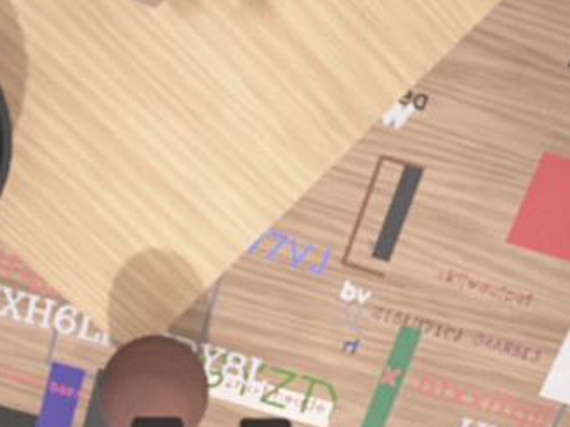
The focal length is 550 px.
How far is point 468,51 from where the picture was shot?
205 millimetres

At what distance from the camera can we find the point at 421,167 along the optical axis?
21.0 centimetres

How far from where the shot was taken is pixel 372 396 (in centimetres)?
22.4

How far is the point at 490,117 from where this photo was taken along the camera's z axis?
0.688 feet

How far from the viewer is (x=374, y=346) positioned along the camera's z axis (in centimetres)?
22.0

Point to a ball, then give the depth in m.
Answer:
(153, 384), 0.174 m
